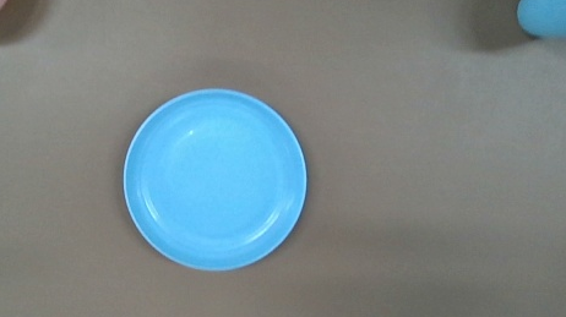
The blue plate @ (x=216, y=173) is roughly 0.199 meters across.
